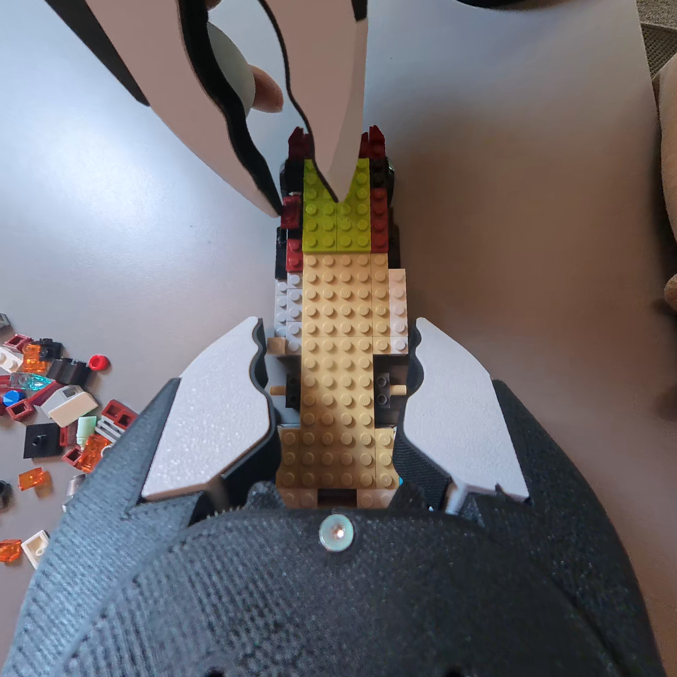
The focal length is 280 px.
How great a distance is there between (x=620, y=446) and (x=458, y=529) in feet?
0.47

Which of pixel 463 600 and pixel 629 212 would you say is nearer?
pixel 463 600

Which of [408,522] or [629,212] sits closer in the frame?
[408,522]

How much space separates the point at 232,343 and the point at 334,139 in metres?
0.08

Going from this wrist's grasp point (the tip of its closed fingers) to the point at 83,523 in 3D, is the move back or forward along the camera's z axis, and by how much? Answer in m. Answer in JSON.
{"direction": "back", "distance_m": 0.090}

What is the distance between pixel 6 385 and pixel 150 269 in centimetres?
9.1

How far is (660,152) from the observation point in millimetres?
161

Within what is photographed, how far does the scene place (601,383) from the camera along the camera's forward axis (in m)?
0.14

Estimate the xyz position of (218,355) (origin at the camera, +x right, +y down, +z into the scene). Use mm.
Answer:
(-42, 6, 99)

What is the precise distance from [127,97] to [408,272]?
0.671ft

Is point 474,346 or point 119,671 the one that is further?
point 474,346

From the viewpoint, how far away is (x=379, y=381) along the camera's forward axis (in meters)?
0.13

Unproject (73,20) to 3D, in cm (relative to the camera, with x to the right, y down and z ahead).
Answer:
(-7.6, -9.1, 8.1)

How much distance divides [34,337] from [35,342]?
0.01 meters

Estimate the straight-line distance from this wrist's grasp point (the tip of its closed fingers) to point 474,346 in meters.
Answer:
0.07

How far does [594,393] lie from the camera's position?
0.461 feet

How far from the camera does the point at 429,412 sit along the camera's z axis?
78 mm

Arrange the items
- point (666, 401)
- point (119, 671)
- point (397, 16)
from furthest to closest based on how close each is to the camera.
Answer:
point (397, 16), point (666, 401), point (119, 671)

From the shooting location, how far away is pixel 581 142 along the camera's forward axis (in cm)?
16.3

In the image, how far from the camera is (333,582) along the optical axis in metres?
0.04

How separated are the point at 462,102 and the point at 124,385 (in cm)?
24.9

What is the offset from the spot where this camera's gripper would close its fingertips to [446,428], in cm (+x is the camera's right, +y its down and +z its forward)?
(2.9, 3.2, -7.0)

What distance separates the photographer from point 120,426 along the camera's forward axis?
139 millimetres

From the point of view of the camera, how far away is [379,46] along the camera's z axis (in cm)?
17.8

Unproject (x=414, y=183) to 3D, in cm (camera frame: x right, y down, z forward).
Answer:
(4.3, -8.8, 16.2)

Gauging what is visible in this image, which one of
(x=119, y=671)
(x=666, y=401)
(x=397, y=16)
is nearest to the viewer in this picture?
(x=119, y=671)

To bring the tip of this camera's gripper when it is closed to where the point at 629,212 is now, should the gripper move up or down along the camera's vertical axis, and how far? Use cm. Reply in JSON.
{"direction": "up", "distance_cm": 6.0}
